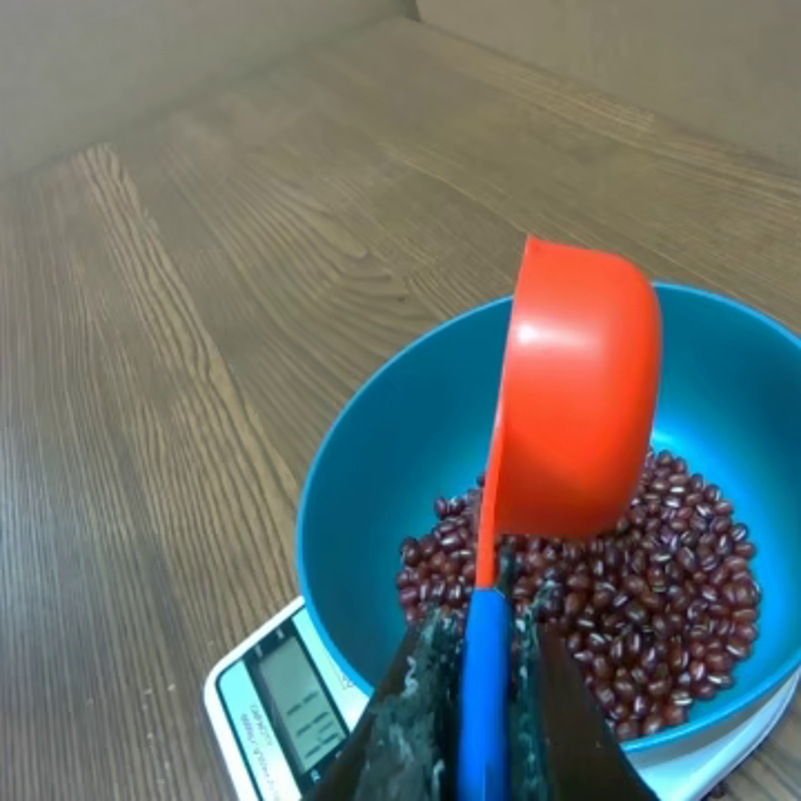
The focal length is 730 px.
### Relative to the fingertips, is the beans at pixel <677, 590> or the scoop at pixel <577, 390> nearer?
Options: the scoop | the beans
the scoop

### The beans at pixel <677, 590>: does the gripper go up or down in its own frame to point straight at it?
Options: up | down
down

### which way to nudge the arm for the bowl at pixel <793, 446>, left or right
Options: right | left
right

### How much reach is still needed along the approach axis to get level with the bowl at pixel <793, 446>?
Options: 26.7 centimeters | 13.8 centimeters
13.8 centimeters

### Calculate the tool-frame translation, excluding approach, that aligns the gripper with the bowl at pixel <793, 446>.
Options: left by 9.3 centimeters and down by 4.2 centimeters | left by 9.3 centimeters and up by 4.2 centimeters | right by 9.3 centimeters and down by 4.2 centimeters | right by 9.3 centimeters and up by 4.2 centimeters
right by 9.3 centimeters and down by 4.2 centimeters

